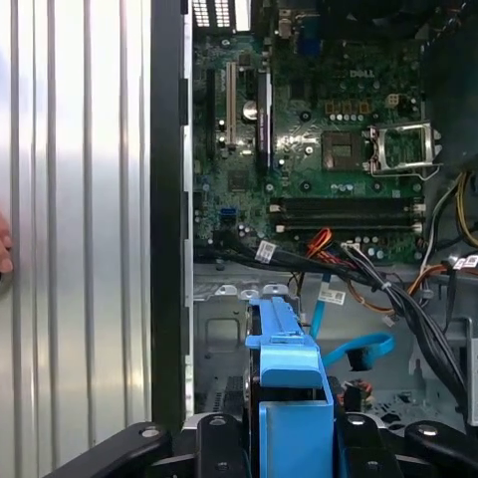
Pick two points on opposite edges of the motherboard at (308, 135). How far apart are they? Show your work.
Real span ~ 20.9 cm
Endpoints: (308, 41), (308, 239)
Span in the image = 239 - 41 = 198 px
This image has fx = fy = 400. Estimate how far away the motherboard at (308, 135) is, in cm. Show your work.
Distance from the camera = focal length * real span / span in the image = 400 * 20.9 / 198 = 42.2 cm
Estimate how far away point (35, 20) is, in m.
0.436
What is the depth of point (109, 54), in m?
0.436
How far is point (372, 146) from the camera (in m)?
0.416
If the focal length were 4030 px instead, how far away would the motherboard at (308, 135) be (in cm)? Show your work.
Distance from the camera = focal length * real span / span in the image = 4030 * 20.9 / 198 = 425.4 cm
